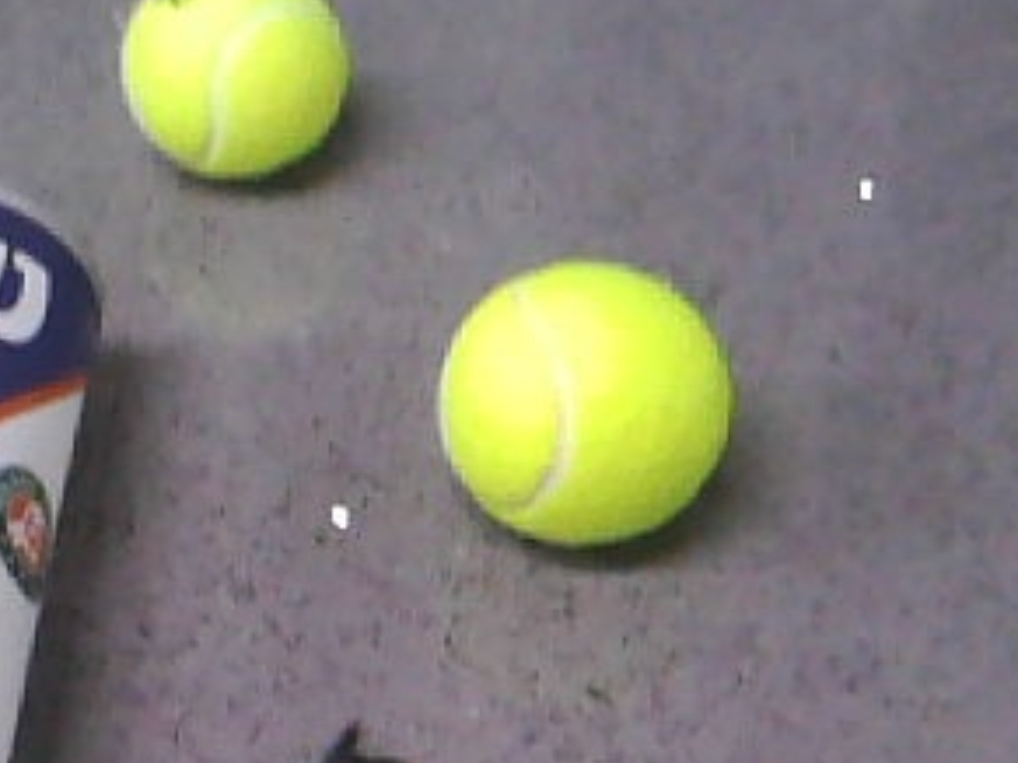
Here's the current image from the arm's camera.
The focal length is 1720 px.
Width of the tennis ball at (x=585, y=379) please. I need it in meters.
Approx. 0.066 meters
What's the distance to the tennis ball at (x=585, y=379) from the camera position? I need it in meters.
Approx. 0.372 meters
